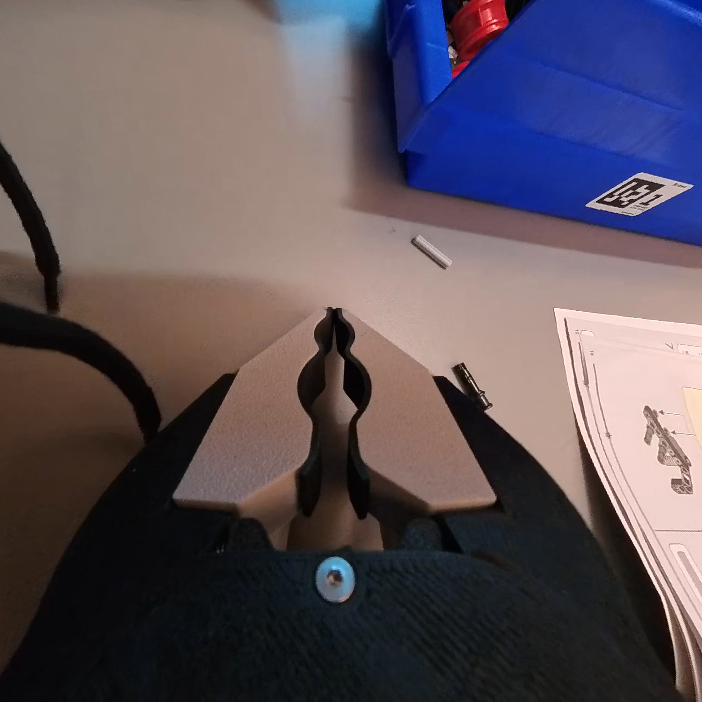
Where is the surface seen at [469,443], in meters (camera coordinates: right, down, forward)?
(0.026, 0.020, 0.077)

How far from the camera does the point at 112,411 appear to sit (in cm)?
12.0

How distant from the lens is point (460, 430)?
0.263 feet

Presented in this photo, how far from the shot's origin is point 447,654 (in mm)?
44

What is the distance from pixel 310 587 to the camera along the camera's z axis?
0.050 metres

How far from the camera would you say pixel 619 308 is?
0.218 metres

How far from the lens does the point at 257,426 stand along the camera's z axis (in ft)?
0.257

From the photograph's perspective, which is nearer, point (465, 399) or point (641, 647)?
point (641, 647)

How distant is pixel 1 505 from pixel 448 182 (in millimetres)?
229

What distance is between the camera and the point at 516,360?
0.601 ft

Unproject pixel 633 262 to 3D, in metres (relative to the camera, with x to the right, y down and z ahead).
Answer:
(0.186, -0.059, 0.234)

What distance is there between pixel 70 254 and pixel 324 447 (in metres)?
0.126

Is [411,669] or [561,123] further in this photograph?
[561,123]

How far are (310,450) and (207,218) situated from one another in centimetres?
12.4

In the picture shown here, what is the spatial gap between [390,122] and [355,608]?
0.748ft

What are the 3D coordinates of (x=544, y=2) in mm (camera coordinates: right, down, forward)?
(57, -103, 101)

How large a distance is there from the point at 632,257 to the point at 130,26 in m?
0.322

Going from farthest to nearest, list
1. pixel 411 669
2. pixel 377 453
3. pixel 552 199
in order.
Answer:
pixel 552 199, pixel 377 453, pixel 411 669

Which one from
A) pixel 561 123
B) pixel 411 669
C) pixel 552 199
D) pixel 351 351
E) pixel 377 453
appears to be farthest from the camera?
pixel 552 199

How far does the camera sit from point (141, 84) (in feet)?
0.506

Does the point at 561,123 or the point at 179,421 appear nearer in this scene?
the point at 179,421

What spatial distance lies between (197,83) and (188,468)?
0.190m

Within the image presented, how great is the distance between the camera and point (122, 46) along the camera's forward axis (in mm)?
156
